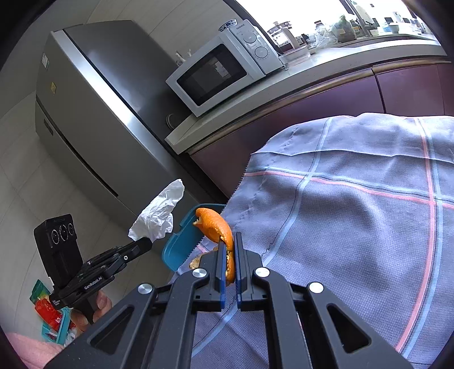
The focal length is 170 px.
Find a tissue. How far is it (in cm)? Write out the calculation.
Pixel: (159, 215)
Edges: (149, 203), (173, 225)
Apparent span = sqrt((173 - 149)**2 + (225 - 203)**2) = 33 px
Actual span ~ 4.1 cm
Depth = focal length * actual span / apparent span = 170 * 4.1 / 33 = 21.1 cm
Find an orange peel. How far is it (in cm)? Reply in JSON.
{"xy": [215, 227], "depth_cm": 12.1}
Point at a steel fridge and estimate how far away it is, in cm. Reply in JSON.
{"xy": [93, 113], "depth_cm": 47.7}
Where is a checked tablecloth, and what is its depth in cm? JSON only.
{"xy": [354, 213], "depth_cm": 14.1}
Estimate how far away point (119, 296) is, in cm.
105.4
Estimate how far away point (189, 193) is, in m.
0.69
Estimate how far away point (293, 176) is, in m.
0.22
